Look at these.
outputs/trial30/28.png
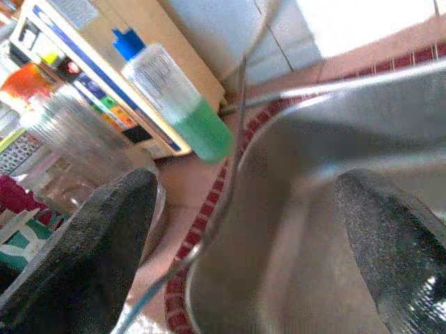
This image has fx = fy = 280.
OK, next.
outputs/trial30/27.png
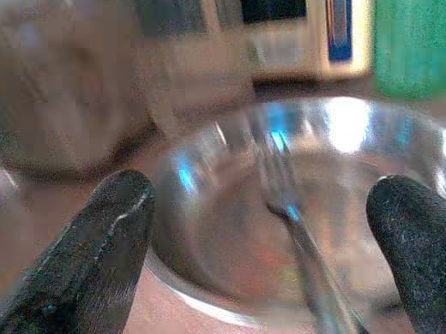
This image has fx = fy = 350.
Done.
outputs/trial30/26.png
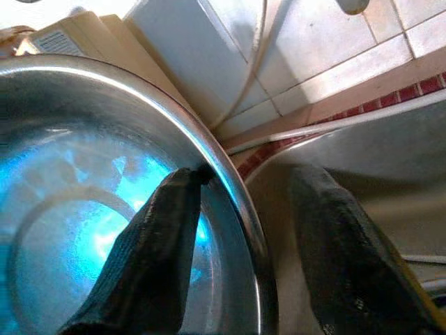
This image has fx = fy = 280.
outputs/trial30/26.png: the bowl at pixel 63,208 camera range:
0.126 m
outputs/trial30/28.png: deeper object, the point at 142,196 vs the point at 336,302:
the point at 336,302
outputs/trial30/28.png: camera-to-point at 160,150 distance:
0.455 m
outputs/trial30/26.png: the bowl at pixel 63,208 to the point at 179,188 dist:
0.078 m
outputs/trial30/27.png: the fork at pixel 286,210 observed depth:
0.184 m
